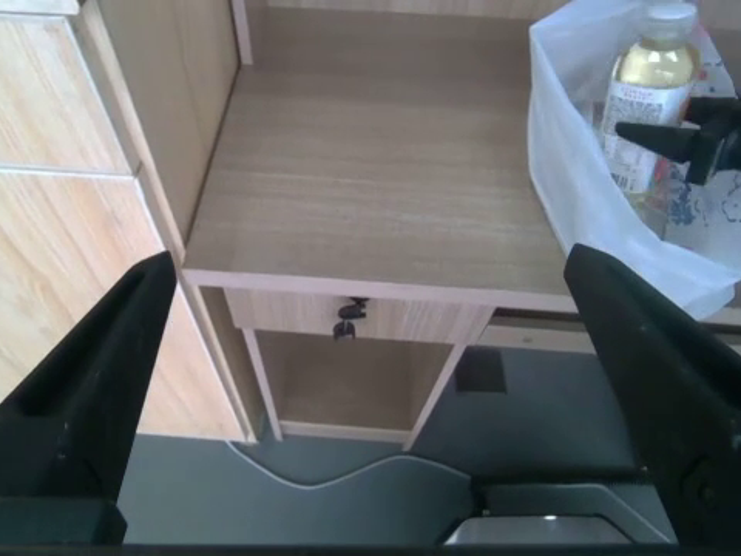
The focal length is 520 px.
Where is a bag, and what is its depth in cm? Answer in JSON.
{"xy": [693, 264], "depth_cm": 38.5}
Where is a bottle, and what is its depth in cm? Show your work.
Position in the image: (655, 71)
Opposite edges: (605, 104), (680, 121)
Apparent size = sqrt((680 - 605)^2 + (121 - 104)^2) = 77 px
Physical size ≈ 6.5 cm
Distance = focal length * physical size / apparent size = 520 * 6.5 / 77 = 43.9 cm
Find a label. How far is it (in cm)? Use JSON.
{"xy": [638, 105], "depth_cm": 44.9}
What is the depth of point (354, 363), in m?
1.050
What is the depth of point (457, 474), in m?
1.057
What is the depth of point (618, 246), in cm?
41.0
